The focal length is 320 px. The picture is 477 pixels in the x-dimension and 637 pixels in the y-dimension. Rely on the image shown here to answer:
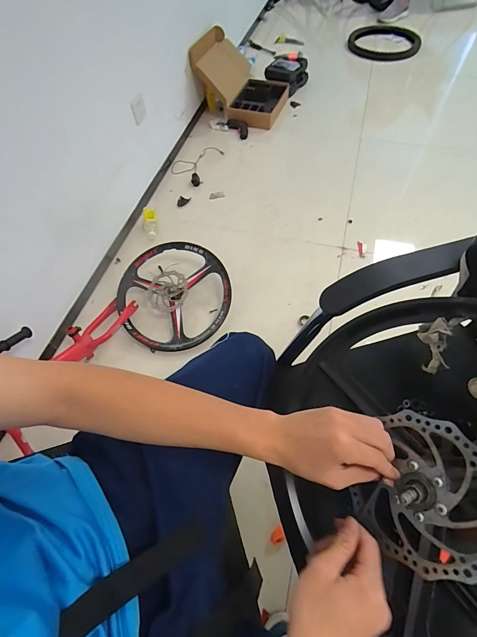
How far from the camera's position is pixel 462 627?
1.346 feet

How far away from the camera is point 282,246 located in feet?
4.588

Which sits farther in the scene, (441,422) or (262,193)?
(262,193)

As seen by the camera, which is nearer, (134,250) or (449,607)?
(449,607)

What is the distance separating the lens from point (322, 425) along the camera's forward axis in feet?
1.075

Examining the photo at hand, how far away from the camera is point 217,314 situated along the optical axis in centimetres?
116.3

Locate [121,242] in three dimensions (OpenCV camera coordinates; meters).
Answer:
(-0.530, -0.341, 1.466)

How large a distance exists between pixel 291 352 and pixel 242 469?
552mm

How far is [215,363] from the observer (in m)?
0.554

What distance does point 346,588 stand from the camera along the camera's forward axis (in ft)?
0.936

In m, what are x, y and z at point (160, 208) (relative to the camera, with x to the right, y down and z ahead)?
(-0.360, -0.503, 1.492)

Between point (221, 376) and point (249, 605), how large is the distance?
29.9 centimetres

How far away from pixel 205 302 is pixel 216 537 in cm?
91.3

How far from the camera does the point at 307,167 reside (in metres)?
1.642

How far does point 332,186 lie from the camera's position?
5.068 feet

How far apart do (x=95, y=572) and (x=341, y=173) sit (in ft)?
5.618

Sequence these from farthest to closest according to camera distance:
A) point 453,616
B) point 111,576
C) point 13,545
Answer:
point 453,616
point 111,576
point 13,545

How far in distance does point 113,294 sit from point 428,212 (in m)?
1.332

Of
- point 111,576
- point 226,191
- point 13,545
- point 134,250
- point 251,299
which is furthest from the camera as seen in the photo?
point 226,191

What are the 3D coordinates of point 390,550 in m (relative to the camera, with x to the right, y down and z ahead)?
(0.160, 0.244, 0.342)

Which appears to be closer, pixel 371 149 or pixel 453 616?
pixel 453 616

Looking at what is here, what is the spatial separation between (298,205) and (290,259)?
1.101ft

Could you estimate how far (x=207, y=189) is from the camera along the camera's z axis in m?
1.621
